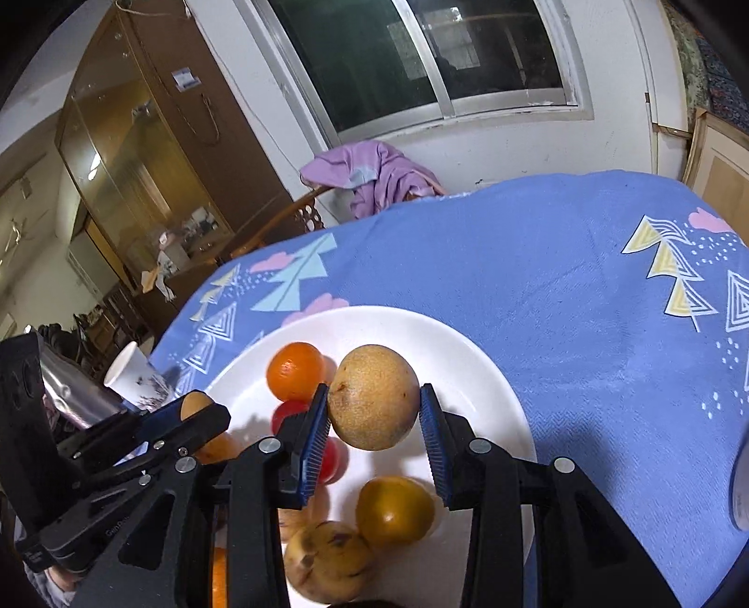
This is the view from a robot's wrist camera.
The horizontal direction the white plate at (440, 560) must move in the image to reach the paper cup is left.
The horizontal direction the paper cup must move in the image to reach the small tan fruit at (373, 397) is right.
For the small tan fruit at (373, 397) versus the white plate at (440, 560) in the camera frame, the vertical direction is up.
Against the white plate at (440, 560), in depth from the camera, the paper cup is farther.
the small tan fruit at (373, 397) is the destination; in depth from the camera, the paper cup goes closer
